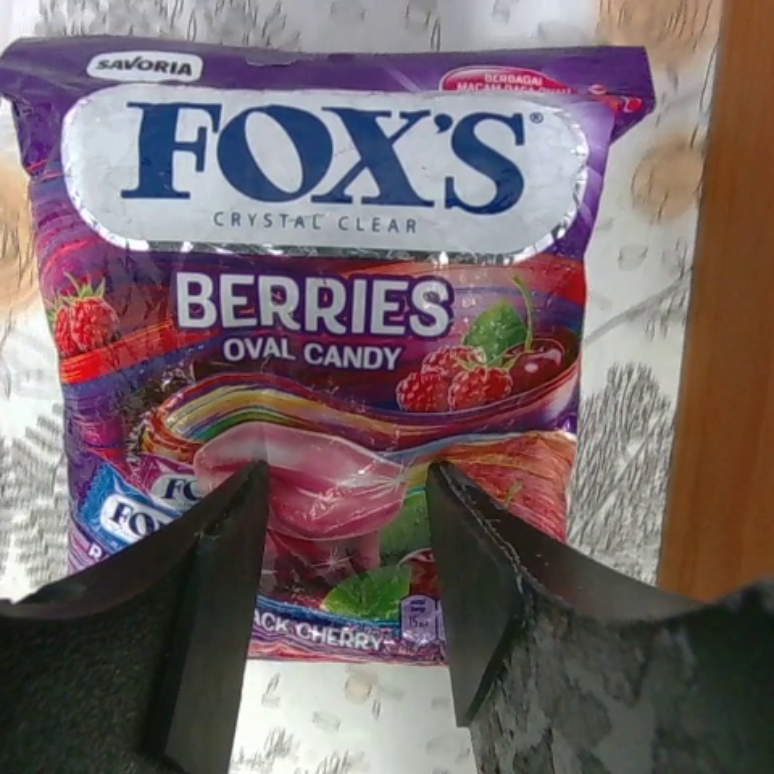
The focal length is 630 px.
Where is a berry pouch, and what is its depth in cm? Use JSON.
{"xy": [315, 273], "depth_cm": 11.9}
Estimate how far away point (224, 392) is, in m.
0.131
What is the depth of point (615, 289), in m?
0.161
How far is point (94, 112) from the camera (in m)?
0.119
